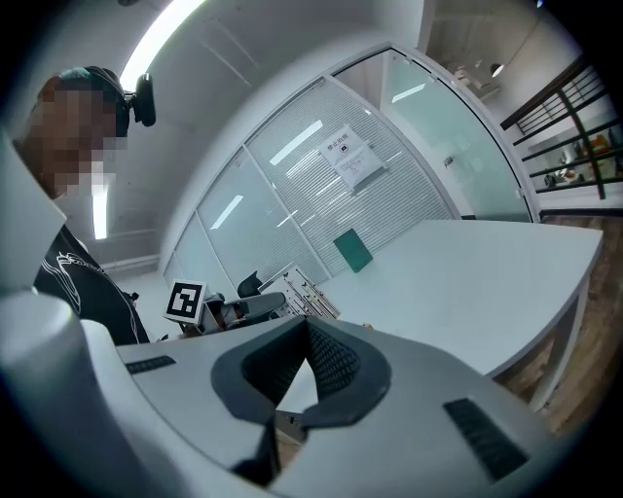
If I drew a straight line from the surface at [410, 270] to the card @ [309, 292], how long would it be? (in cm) Around 42.7 cm
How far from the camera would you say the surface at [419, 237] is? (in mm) Around 705 mm
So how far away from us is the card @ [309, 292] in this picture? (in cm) Around 27.8 cm
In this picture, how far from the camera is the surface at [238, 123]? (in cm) Around 136.7 cm
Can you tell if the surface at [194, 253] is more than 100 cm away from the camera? Yep
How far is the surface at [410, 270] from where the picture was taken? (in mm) Around 481 mm
